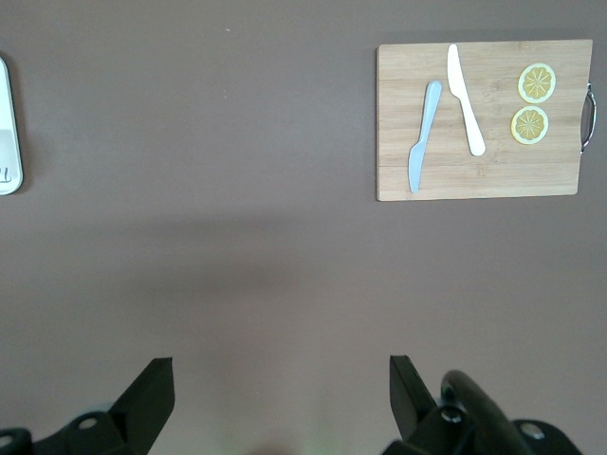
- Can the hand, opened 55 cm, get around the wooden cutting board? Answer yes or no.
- Yes
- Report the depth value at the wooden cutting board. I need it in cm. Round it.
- 59 cm
